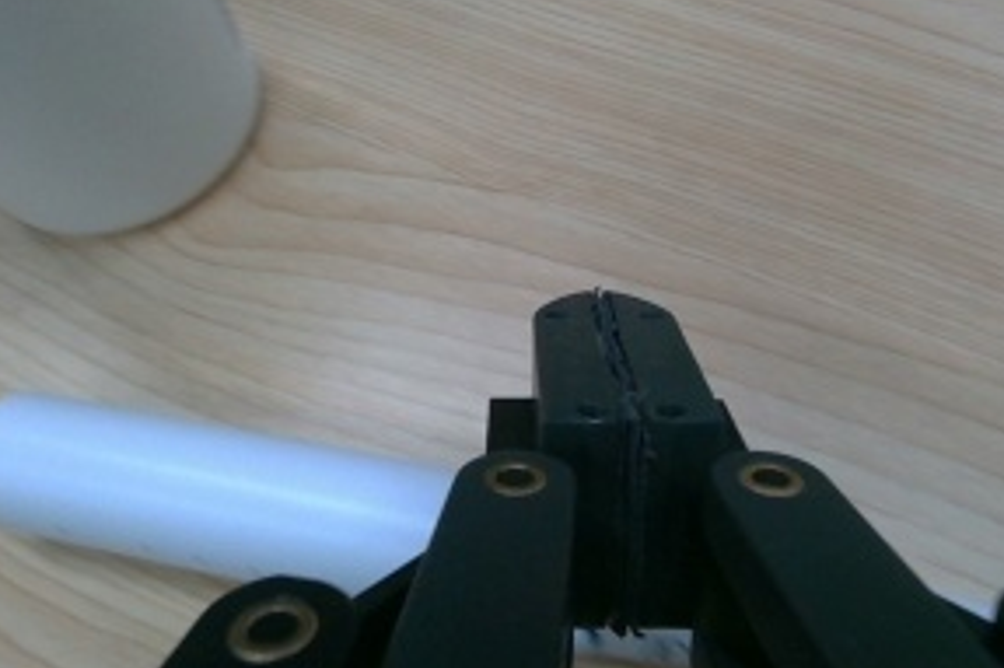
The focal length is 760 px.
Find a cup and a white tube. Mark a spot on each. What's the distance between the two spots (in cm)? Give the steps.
Cup: pixel (12, 15), depth ≈ 12.5 cm
White tube: pixel (197, 494), depth ≈ 12.8 cm
Offset in the image plane ≈ 8.5 cm
Depth offset = 12.8 − 12.5 = 0.3 cm
Straight-line distance = √(offset in the image plane² + depth offset²) = √(8.5² + 0.3²) = 8.5 cm
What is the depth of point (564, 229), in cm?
16.9
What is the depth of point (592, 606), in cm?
8.0
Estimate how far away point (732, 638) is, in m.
0.069
